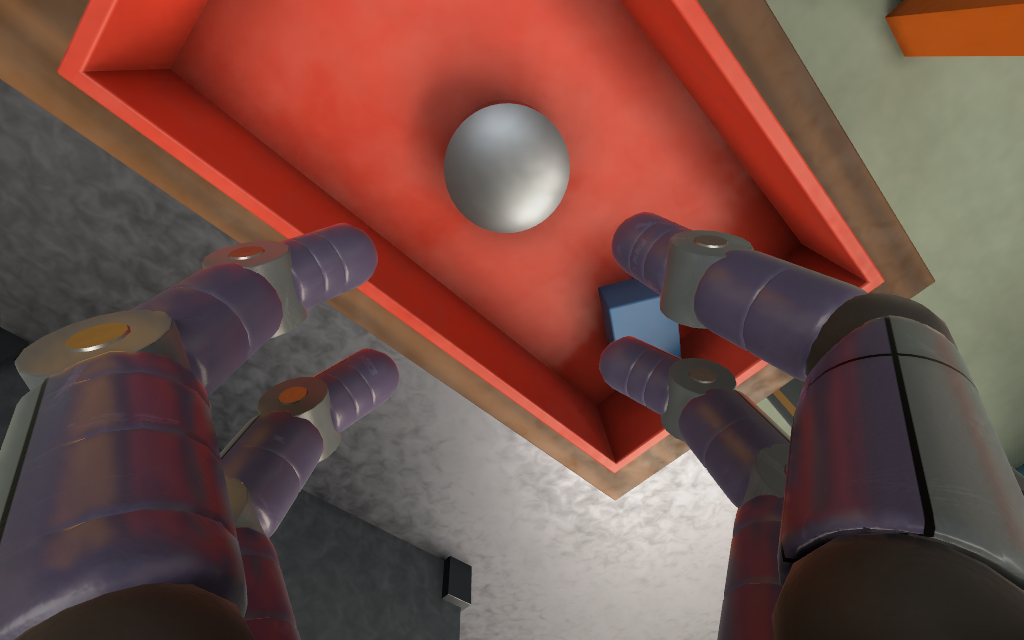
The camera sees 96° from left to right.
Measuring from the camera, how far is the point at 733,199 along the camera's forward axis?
16.14 inches

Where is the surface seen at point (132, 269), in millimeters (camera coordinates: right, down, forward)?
(-1025, -136, 1248)

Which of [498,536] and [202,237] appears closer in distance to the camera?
[202,237]

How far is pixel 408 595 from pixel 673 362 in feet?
6.274

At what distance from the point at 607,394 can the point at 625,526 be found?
1.636m

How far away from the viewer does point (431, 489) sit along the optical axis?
173.3cm

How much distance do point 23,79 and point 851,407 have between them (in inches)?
22.16

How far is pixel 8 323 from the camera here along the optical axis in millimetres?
1304

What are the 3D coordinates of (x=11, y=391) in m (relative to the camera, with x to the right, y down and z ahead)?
(-1.364, 0.195, 1.260)

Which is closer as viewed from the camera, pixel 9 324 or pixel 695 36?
pixel 695 36

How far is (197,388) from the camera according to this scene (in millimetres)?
76

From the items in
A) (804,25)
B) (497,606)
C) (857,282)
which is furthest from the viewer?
(497,606)

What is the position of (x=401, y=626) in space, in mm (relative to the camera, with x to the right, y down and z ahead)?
(-385, 1069, 1612)

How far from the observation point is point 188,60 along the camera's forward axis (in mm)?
335

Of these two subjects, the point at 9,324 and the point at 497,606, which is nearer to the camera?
the point at 9,324

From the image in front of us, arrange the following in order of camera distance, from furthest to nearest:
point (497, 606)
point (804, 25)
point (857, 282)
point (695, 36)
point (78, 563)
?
point (497, 606) → point (804, 25) → point (857, 282) → point (695, 36) → point (78, 563)

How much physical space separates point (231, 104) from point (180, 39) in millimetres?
47

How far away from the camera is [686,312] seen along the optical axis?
0.379 ft

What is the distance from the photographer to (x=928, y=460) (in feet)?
0.163

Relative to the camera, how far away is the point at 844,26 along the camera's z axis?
43.99 inches

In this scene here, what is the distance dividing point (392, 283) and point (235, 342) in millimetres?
271

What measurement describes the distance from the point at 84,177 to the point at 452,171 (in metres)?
1.289

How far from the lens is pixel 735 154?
15.34 inches
